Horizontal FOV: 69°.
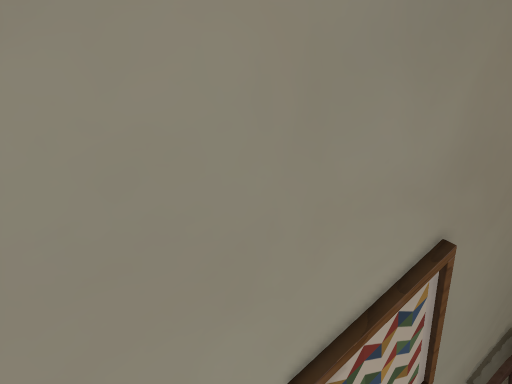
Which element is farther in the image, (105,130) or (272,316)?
(272,316)

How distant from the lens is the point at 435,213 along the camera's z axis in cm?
54.1

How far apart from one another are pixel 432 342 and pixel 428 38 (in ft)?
1.917

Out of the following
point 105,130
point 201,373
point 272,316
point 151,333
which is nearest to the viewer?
point 105,130

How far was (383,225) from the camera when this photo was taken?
45.7 cm

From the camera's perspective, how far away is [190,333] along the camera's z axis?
316 mm

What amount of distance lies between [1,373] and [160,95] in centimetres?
19.5

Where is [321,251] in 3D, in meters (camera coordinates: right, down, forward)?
(0.069, 0.063, 0.393)

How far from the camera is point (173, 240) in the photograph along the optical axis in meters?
0.269

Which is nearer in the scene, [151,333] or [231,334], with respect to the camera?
[151,333]

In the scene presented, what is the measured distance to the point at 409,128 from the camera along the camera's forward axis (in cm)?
41.0

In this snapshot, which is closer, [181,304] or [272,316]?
[181,304]

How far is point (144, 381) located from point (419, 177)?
38.2 cm

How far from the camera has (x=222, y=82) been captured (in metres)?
0.246

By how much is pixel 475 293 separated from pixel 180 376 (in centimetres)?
77.4

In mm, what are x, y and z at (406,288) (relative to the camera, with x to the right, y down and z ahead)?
(215, 138, 531)

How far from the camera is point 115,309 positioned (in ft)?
0.853

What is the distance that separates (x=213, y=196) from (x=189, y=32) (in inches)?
4.46

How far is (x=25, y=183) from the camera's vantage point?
196 mm

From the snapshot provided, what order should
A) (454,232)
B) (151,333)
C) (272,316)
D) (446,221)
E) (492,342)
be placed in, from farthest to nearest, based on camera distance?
1. (492,342)
2. (454,232)
3. (446,221)
4. (272,316)
5. (151,333)

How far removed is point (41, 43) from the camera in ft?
0.583

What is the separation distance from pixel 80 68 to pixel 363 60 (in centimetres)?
23.2

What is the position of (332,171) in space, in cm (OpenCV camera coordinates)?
(7.3, -2.0, 35.4)
